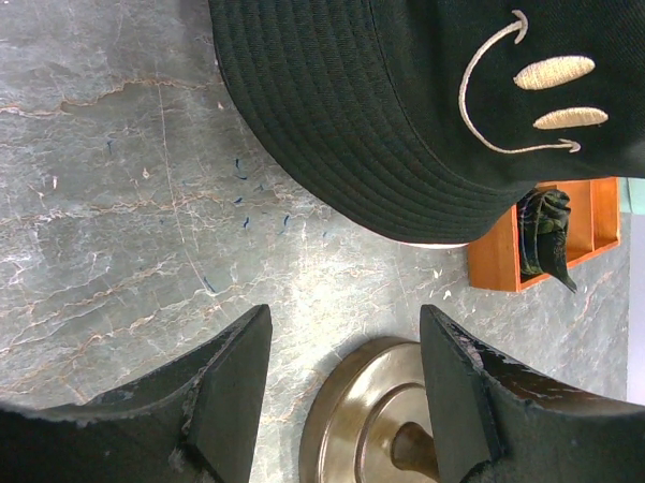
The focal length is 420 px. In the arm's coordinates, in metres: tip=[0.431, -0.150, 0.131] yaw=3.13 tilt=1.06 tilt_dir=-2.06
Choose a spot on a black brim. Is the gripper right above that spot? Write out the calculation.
Black brim: at (304, 70)
Going straight down, the gripper lands at: (215, 291)
Offset right in the image ~ -0.010 m (as if seen from straight overhead; perspective puts the point's pixel right of the landing spot)
Offset up in the image ~ 0.087 m
Image right, in the arm's axes = (cos(yaw), sin(yaw)) = (cos(3.13), sin(3.13)) = (-1.000, 0.012)
Image up, in the arm's axes = (-sin(yaw), cos(yaw)) = (-0.012, -1.000)
Move = offset right * image right + offset up * image up = -0.010 * (-1.000, 0.012) + 0.087 * (-0.012, -1.000) = (0.009, -0.087) m
Goal = tip + move = (0.431, -0.150) + (0.009, -0.087) = (0.440, -0.237) m
Length of the move = sqrt(0.009**2 + (-0.087)**2) = 0.087 m
Lined up (within 0.02 m)? 0.087 >= 0.02, so no
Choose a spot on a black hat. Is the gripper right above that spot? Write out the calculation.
Black hat: at (419, 113)
Going straight down, the gripper lands at: (215, 291)
Offset right in the image ~ 0.024 m
Offset up in the image ~ 0.071 m
Image right, in the arm's axes = (cos(yaw), sin(yaw)) = (cos(3.13), sin(3.13)) = (-1.000, 0.012)
Image up, in the arm's axes = (-sin(yaw), cos(yaw)) = (-0.012, -1.000)
Move = offset right * image right + offset up * image up = 0.024 * (-1.000, 0.012) + 0.071 * (-0.012, -1.000) = (-0.025, -0.071) m
Goal = tip + move = (0.431, -0.150) + (-0.025, -0.071) = (0.406, -0.221) m
Length of the move = sqrt((-0.025)**2 + (-0.071)**2) = 0.075 m
Lined up (within 0.02 m)? 0.075 >= 0.02, so no
